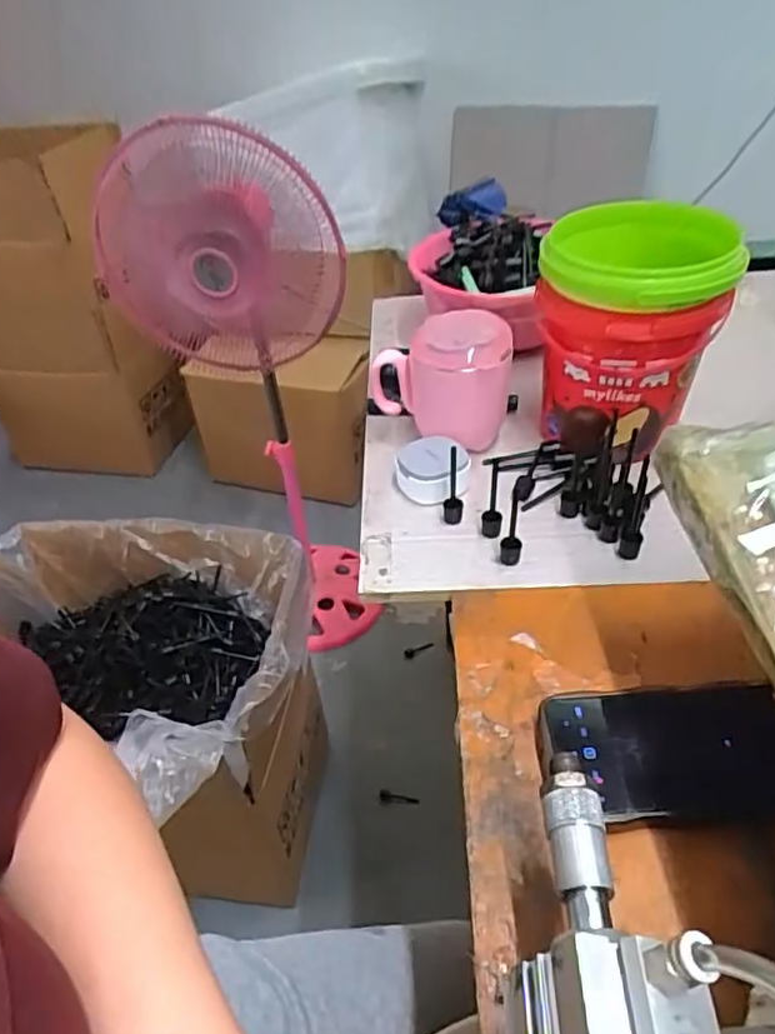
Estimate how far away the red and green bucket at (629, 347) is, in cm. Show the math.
Endpoints: (637, 201), (637, 461)
True size ≈ 19.9 cm
Size in the image = 461 − 201 = 260 px
Focal length ≈ 710 px
Distance = focal length × true size ÷ size in the image = 710 × 19.9 ÷ 260 = 54.3 cm
